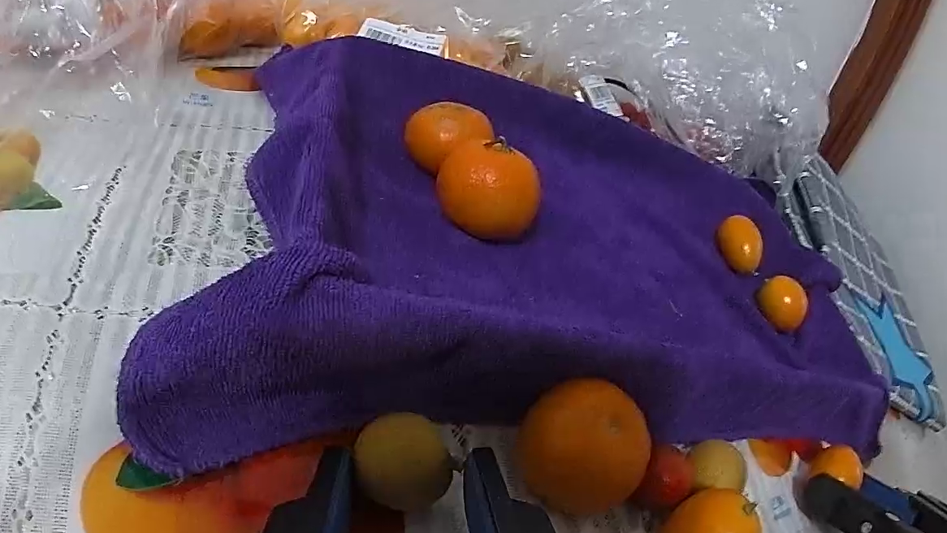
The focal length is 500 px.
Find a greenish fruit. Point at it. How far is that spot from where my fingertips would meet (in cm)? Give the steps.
Where the fingertips would meet: at (405, 464), depth ≈ 13.1 cm
Greenish fruit: at (404, 460), depth ≈ 11.3 cm
Ahead = object depth − fingertip depth = 11.3 − 13.1 = -1.8 cm
Right of the fingertips ≈ 0.0 cm
Down from the fingertips ≈ -0.6 cm
Total distance = √(ahead² + right² + down²) = √((-1.8)² + 0.0² + (-0.6)²) = 1.9 cm
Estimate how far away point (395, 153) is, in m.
0.226
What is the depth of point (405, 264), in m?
0.181
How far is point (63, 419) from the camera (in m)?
0.109
